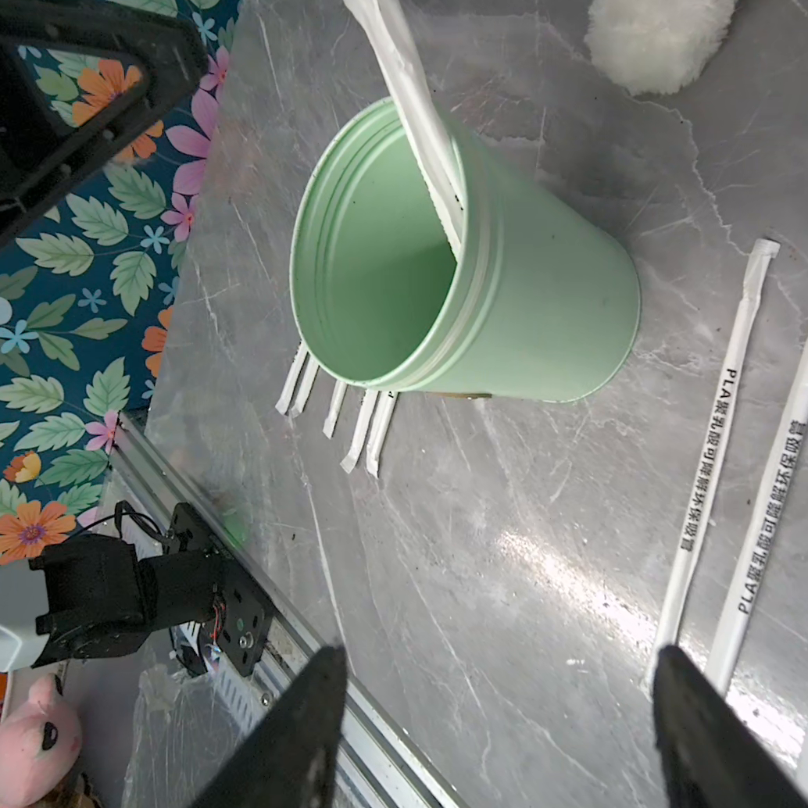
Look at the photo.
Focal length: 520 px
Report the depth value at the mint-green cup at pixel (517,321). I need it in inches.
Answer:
8.3
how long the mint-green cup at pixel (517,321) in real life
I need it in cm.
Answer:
18.1
